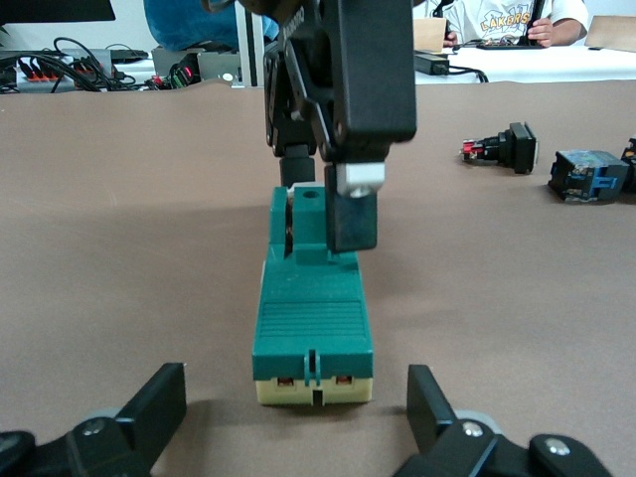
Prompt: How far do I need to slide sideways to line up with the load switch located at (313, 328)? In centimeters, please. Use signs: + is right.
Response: 0.8

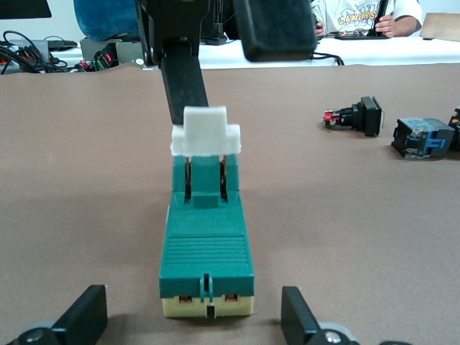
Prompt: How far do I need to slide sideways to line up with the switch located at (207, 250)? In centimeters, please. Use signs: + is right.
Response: 0.7

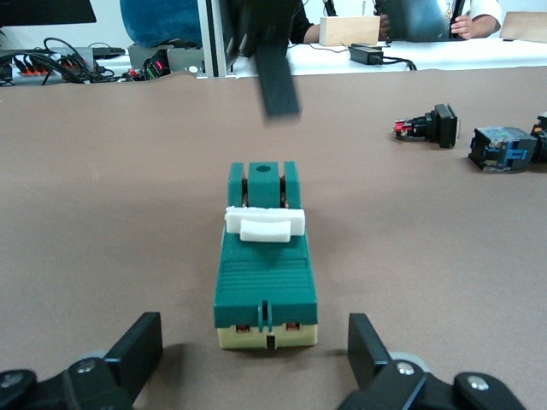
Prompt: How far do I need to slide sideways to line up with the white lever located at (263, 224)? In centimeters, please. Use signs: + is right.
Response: 0.4

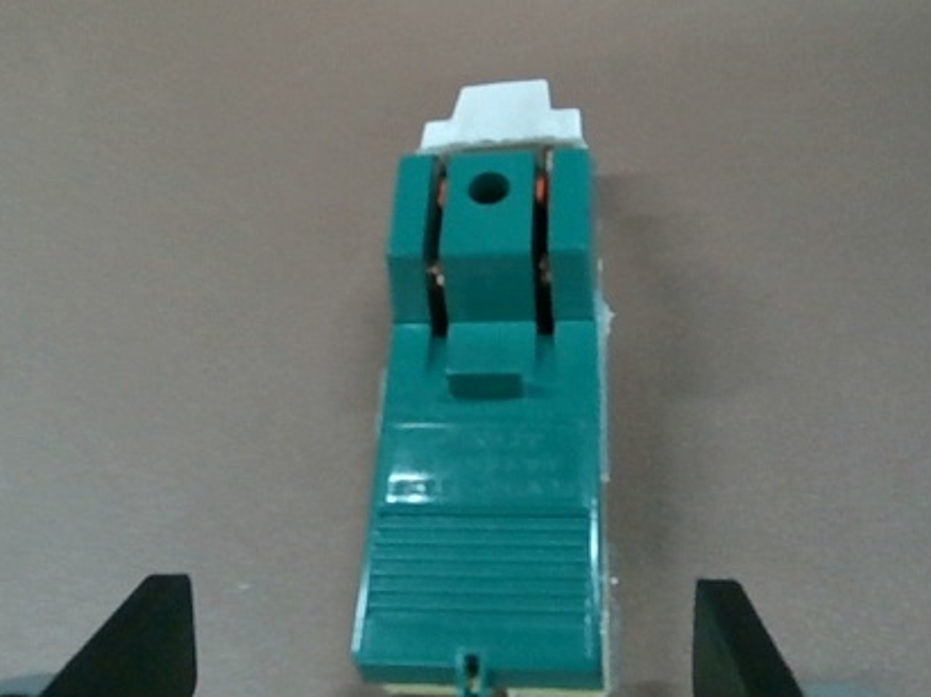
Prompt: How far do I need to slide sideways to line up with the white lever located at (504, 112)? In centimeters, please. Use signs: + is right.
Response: 1.2

